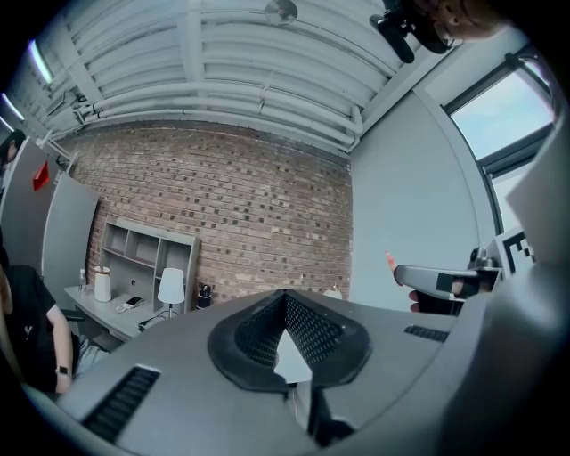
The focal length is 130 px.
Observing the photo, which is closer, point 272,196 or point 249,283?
point 249,283

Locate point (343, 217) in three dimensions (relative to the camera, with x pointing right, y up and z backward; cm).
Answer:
(60.8, 8.1, -131.3)

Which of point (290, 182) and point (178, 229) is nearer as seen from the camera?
point (178, 229)

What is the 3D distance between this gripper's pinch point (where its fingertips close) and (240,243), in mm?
951

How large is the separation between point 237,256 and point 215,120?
54.96 inches

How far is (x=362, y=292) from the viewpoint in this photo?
105.8cm

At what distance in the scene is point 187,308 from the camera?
700 mm

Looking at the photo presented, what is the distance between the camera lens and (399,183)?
88.7cm

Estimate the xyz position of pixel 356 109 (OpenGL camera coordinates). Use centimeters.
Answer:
(79.3, 127.8, -108.4)

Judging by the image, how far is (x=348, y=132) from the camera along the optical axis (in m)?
1.188

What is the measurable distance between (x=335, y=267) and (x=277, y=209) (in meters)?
0.755

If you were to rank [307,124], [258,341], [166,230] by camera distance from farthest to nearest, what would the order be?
[307,124]
[166,230]
[258,341]

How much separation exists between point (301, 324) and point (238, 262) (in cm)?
98.1

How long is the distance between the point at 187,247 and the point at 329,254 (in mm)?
1184

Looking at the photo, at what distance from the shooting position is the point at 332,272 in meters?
1.162

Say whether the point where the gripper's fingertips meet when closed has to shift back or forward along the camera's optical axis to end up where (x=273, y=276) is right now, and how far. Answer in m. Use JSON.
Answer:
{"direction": "forward", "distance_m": 0.905}

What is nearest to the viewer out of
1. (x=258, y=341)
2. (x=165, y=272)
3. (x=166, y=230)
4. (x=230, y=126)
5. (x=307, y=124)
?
(x=258, y=341)

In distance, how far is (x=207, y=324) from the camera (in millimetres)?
51

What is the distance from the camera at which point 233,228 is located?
99.9cm

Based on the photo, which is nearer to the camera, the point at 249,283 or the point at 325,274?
the point at 249,283

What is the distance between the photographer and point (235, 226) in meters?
1.006

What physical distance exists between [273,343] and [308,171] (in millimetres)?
1400

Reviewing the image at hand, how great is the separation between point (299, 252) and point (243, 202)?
2.041 feet

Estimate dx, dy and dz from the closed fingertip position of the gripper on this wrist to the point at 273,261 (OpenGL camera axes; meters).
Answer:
(-0.090, -0.231, -0.928)

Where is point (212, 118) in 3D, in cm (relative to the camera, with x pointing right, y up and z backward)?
(-75.3, 112.2, -108.7)

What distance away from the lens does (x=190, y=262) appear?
2.438 feet

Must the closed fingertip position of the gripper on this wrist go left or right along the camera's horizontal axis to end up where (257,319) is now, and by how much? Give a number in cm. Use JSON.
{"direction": "left", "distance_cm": 2.3}
